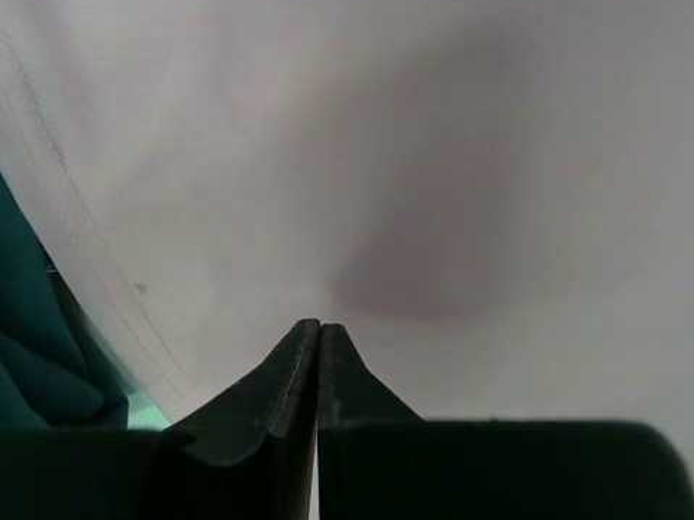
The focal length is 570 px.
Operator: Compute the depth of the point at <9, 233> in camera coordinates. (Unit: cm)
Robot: Somewhere near 16.3 centimetres.
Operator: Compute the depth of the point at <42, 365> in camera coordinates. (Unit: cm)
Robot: Somewhere near 16.8 centimetres.
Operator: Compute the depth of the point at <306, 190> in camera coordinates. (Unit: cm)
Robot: Somewhere near 15.3 centimetres.
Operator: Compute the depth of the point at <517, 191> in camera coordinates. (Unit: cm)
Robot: Somewhere near 14.3 centimetres.
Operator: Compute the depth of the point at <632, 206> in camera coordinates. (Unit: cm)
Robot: Somewhere near 14.0 centimetres.
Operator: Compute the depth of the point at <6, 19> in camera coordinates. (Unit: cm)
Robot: Somewhere near 14.6 centimetres.
